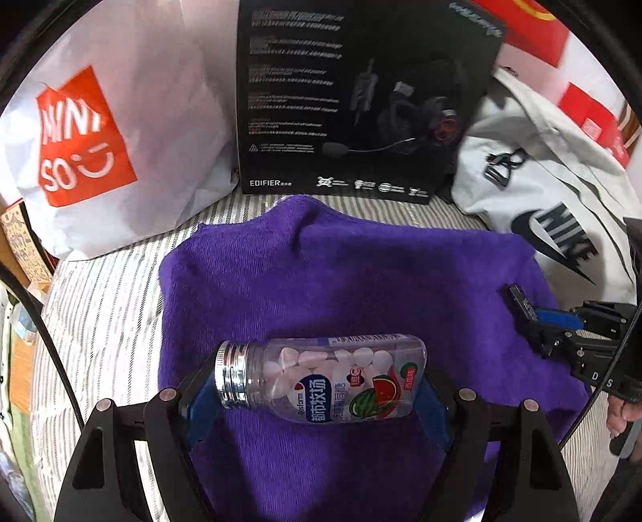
### distance camera the point at (253, 117)
Tell me briefly.
Looks like 159mm.

### Farther one, the point at (506, 312) or the point at (247, 286)? Tell me briefly.
Probably the point at (506, 312).

### Tell me the distance from the viewpoint to the point at (315, 117). Tell me briefly.
It's 166mm away.

### What's the distance from my viewpoint to the point at (252, 166)? Tell me briefly.
It's 201mm away.

